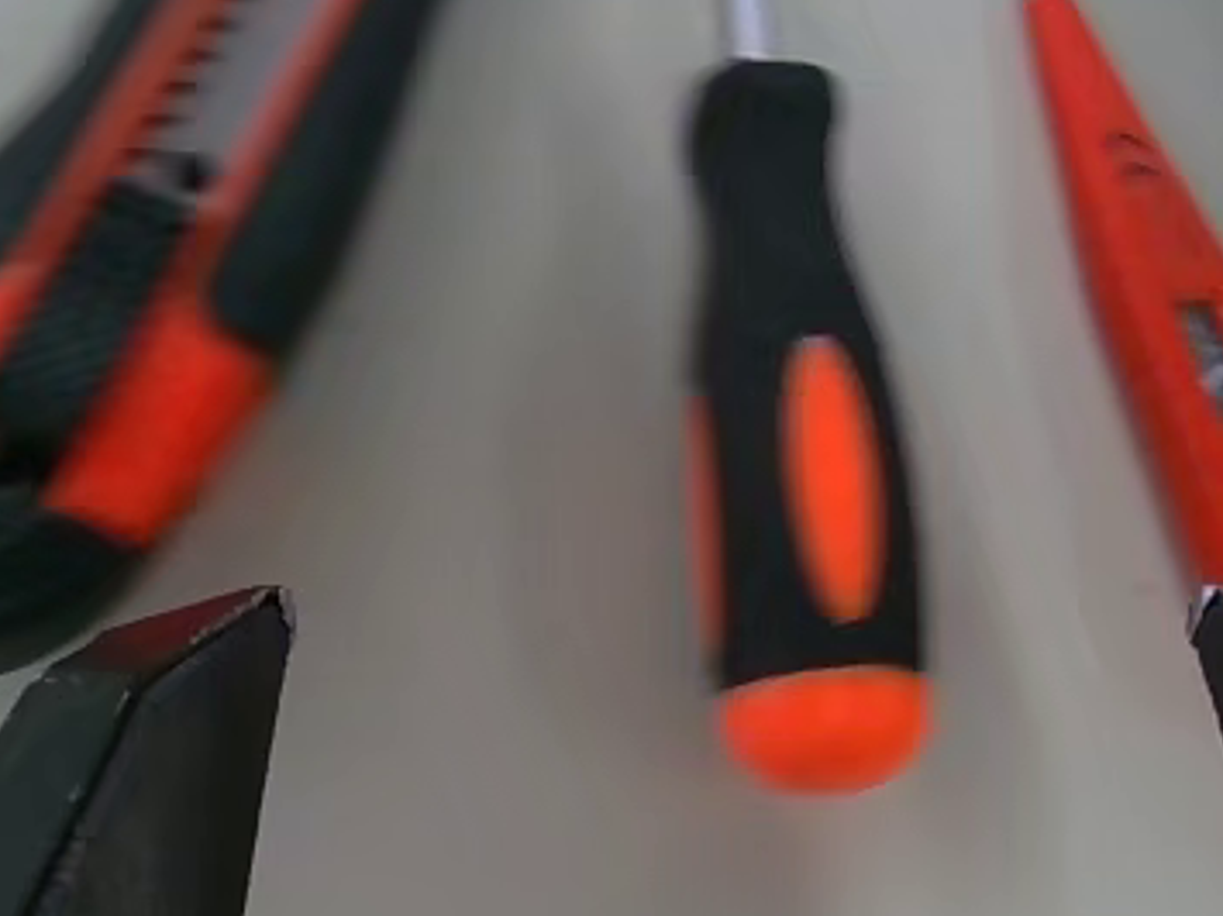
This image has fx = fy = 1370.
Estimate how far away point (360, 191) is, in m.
0.15
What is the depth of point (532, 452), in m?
0.16
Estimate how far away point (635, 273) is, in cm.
16.5
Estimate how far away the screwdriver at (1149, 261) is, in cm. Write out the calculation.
True size ≈ 1.7 cm
Opposite edges: (1089, 286), (1214, 236)
Apparent size = √((1214 − 1089)² + (286 − 236)²) = 135 px
Depth = focal length × true size / apparent size = 1370 × 1.7 / 135 = 17.3 cm
